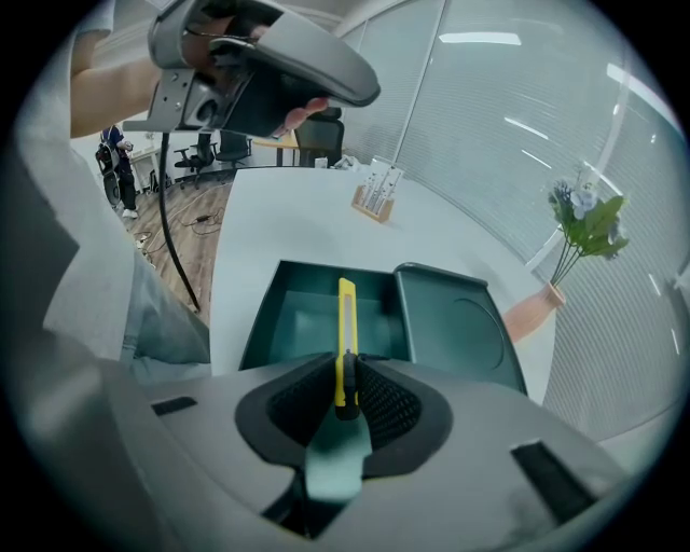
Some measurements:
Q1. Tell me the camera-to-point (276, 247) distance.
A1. 262mm

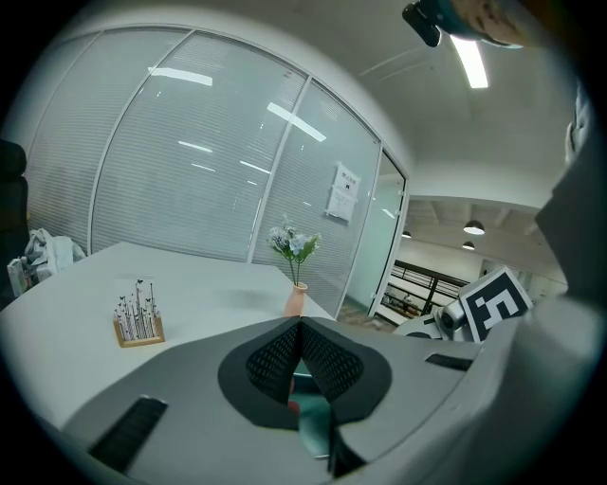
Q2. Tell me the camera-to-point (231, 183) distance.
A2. 783mm

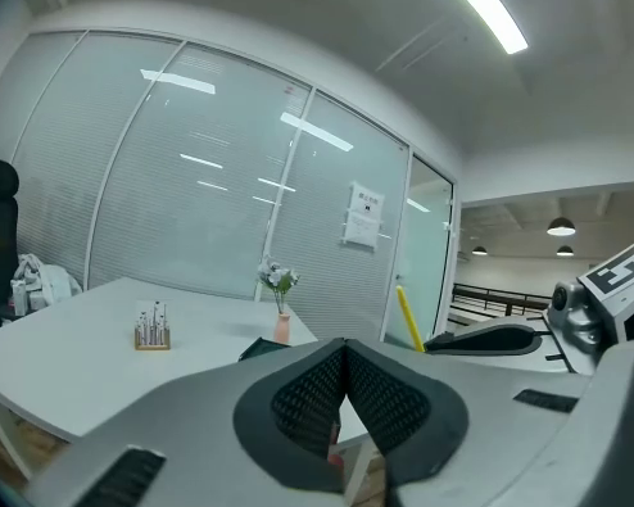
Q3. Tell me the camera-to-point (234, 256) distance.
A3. 1172mm

